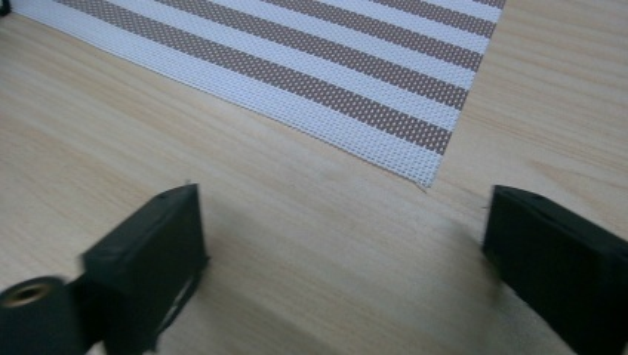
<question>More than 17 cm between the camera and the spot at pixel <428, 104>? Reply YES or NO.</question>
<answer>NO</answer>
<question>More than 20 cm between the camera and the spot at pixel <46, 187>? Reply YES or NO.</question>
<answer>NO</answer>
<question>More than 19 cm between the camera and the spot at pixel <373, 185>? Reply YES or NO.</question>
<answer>NO</answer>
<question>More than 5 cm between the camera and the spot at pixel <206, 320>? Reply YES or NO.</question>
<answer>YES</answer>
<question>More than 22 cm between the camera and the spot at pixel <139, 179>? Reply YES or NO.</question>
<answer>NO</answer>
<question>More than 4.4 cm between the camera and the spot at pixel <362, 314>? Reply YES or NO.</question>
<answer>YES</answer>
